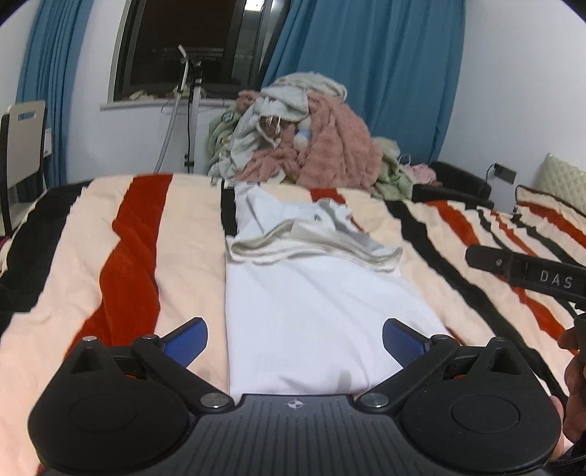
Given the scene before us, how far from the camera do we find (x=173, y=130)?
4.237 ft

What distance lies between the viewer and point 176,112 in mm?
1225

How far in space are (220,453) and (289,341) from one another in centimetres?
21.1

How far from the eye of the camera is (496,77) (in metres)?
1.212

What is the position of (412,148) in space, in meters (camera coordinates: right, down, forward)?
(0.887, -0.831, 1.855)

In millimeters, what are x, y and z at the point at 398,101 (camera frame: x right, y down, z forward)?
(718, -1098, 1622)

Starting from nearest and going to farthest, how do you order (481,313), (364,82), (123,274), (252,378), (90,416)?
(90,416)
(252,378)
(123,274)
(481,313)
(364,82)

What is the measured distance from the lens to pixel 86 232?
12.27 inches

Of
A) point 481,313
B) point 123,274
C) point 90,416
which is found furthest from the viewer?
point 481,313

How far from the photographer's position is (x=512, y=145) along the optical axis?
1.236 m

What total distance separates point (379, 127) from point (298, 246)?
1.716 meters

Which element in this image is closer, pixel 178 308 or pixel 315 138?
pixel 178 308

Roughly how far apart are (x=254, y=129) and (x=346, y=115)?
1.438 ft

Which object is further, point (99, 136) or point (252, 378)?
point (99, 136)

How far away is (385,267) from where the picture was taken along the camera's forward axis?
0.390m

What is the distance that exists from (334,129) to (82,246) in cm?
107.5

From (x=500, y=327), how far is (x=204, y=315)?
45.5cm

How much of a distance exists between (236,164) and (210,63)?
91.8 centimetres

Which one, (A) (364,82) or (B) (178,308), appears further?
(A) (364,82)

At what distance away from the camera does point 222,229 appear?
1.471ft

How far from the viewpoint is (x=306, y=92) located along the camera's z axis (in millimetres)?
1131

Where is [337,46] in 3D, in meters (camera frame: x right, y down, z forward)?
(0.256, -1.323, 1.333)

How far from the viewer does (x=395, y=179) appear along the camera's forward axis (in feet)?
4.481
